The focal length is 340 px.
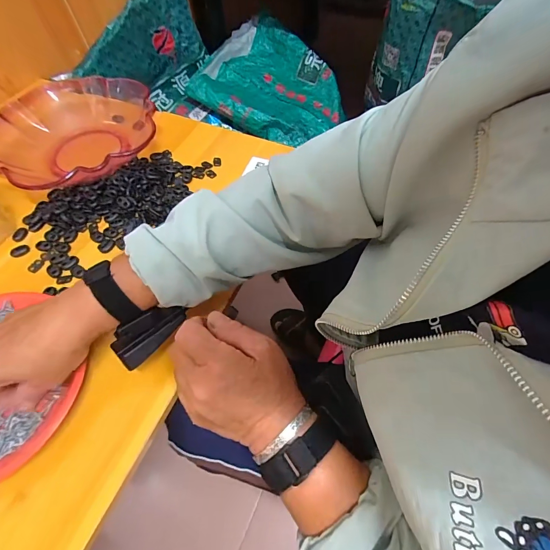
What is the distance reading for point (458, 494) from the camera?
158mm

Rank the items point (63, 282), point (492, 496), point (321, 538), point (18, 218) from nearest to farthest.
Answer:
point (492, 496) → point (321, 538) → point (63, 282) → point (18, 218)

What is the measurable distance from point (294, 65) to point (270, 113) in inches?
8.57

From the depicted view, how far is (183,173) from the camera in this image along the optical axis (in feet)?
1.714

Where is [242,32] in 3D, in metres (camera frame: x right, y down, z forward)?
(-0.095, -0.741, 0.986)

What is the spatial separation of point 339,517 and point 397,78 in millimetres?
876

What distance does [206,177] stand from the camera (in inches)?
20.59

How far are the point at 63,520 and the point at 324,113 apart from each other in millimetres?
1023

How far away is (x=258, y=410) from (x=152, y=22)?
949 mm

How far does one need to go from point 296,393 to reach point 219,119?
2.951ft

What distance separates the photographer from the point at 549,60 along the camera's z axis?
140 millimetres

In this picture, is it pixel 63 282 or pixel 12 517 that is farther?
pixel 63 282

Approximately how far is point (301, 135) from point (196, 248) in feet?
2.460

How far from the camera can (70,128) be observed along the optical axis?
572 millimetres

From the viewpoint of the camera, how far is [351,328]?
0.225 m

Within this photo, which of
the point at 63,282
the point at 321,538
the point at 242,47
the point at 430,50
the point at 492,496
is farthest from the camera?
the point at 242,47

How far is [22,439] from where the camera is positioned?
13.58 inches

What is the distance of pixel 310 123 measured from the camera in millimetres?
958

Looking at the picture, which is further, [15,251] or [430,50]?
[430,50]

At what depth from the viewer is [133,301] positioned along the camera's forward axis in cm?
31.9

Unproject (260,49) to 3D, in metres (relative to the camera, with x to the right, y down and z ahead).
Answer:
(-0.041, -0.717, 1.023)

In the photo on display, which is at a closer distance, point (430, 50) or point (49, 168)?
point (49, 168)

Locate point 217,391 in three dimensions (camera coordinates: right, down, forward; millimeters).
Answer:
(-40, 83, 252)
